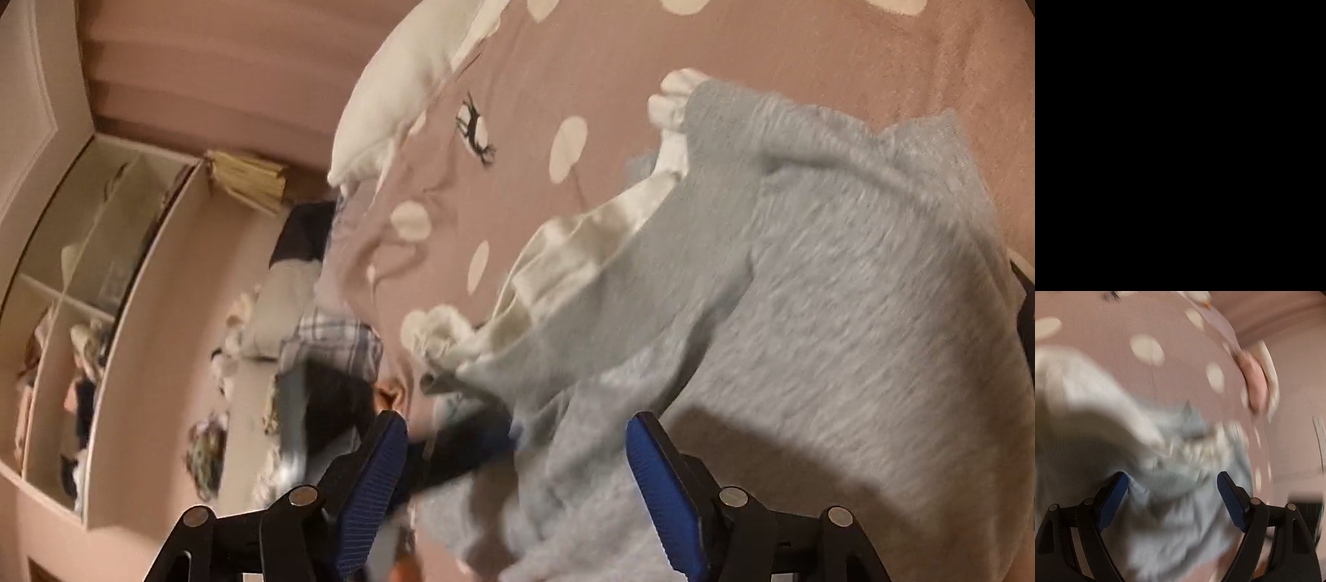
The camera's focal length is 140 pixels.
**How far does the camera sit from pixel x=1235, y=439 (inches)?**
9.2 inches

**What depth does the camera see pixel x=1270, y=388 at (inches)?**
15.7 inches

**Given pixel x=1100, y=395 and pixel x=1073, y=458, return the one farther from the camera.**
pixel x=1100, y=395

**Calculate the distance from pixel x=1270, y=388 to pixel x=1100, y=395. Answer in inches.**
20.3 inches

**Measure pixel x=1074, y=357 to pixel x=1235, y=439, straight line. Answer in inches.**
11.0 inches

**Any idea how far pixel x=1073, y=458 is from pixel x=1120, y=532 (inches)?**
3.3 inches

